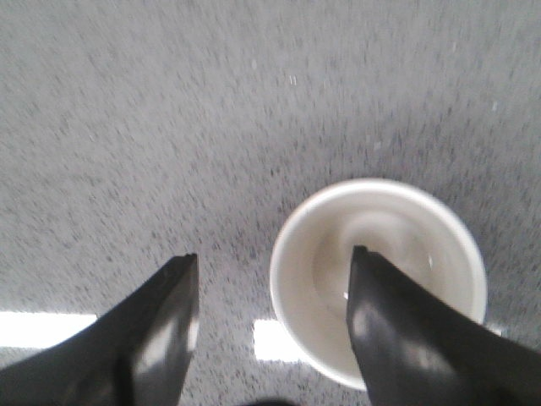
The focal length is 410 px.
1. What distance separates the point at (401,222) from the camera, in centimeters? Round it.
26 centimeters
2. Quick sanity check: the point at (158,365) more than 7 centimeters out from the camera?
Yep
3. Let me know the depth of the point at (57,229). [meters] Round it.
0.33 meters
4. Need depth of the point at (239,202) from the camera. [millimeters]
300 millimeters
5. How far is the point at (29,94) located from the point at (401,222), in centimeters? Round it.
32 centimeters
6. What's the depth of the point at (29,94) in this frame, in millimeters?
360 millimeters
